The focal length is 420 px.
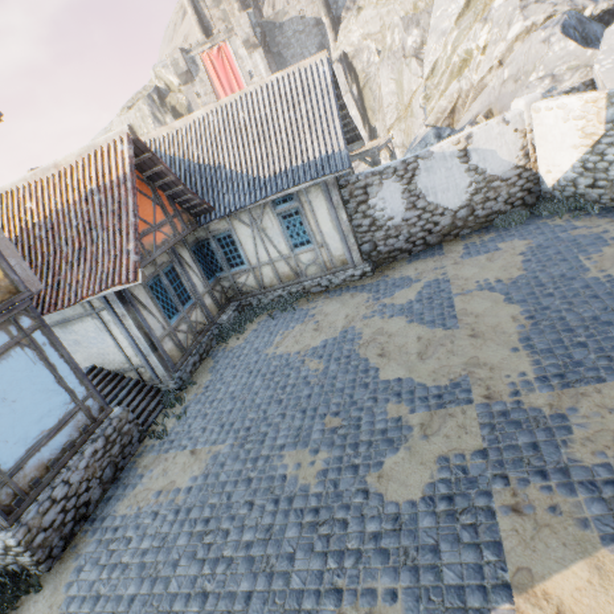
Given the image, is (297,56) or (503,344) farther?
(297,56)

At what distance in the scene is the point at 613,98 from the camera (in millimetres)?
10437

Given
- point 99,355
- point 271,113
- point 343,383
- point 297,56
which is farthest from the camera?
point 297,56

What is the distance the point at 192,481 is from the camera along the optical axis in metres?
8.06

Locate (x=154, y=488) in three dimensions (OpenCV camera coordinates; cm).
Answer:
(-302, 362, 830)

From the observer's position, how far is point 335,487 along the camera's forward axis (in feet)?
21.5

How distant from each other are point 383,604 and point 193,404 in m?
7.14

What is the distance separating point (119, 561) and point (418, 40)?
36359 millimetres

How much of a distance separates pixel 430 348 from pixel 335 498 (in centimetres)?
395

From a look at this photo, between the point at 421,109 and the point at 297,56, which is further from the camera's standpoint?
the point at 297,56

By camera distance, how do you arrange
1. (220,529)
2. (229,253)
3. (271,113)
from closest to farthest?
1. (220,529)
2. (271,113)
3. (229,253)

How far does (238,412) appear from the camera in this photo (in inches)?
378

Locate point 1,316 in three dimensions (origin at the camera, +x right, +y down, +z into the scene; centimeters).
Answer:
(-567, 21, 810)

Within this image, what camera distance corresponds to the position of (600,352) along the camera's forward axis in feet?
22.8

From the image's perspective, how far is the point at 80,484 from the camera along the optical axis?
8300 millimetres

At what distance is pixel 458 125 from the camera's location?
21.8 m

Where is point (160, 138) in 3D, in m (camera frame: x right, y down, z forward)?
(-5.06, -5.82, 15.31)

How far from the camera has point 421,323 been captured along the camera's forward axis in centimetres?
998

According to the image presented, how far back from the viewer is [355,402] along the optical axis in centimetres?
827

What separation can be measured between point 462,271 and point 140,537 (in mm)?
9727

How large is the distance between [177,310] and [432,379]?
7876mm

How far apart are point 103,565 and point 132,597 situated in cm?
113
